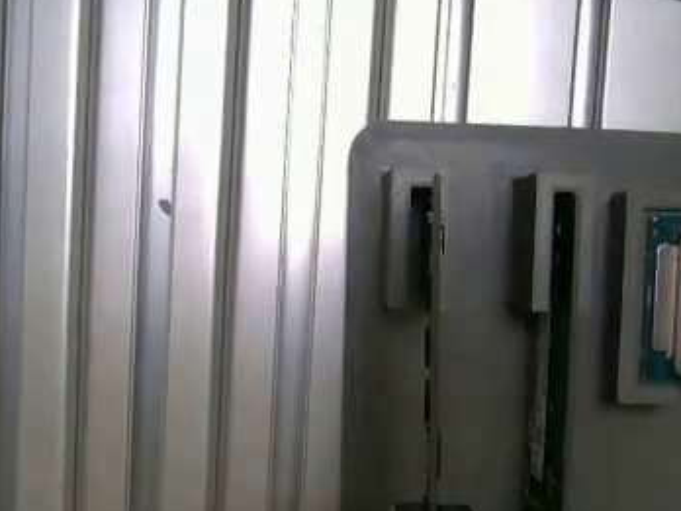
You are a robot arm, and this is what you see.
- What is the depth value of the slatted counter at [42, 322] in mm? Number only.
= 216
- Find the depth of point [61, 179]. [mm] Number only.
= 216
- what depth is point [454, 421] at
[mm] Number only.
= 211
